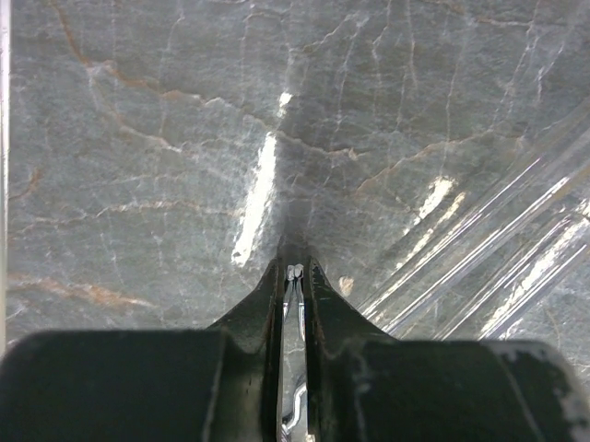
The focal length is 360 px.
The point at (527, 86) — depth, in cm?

11.9 cm, roughly.

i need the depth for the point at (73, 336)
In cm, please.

That's 3.5 cm.

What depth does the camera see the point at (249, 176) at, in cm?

Looks like 14.0 cm.

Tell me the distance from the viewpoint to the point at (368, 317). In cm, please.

16.3 cm, roughly.

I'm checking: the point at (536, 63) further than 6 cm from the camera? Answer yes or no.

yes

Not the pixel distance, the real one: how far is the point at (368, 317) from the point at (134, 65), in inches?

It comes to 5.4 in.

